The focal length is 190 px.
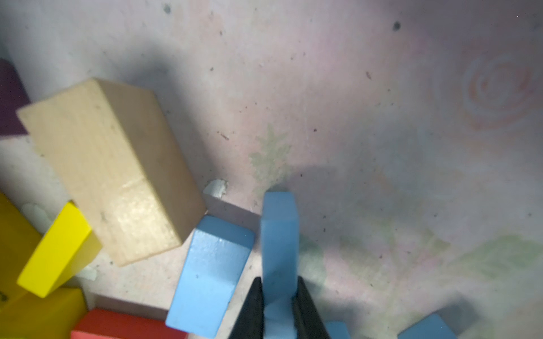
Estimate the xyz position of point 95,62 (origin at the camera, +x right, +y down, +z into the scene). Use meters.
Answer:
(-0.079, -0.046, 0.084)

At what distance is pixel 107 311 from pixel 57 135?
111 millimetres

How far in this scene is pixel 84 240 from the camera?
0.082m

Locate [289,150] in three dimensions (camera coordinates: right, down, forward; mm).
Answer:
(8, -12, 96)

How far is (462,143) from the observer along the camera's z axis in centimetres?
9.6

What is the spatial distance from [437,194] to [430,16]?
79mm

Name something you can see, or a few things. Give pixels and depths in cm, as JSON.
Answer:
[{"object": "bare-wood block", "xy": [112, 170], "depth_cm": 6.6}]

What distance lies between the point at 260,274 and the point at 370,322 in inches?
3.17

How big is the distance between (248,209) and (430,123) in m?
0.100

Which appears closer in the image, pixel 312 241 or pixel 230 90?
pixel 230 90

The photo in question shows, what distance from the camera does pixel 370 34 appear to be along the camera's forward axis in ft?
0.271

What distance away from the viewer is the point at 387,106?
3.57 inches

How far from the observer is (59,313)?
0.334 feet

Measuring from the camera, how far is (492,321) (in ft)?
0.417

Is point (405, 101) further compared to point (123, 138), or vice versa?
point (405, 101)

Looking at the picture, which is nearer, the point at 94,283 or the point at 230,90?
the point at 230,90

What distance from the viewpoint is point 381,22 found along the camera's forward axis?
82mm

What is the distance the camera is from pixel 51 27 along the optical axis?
0.263 ft
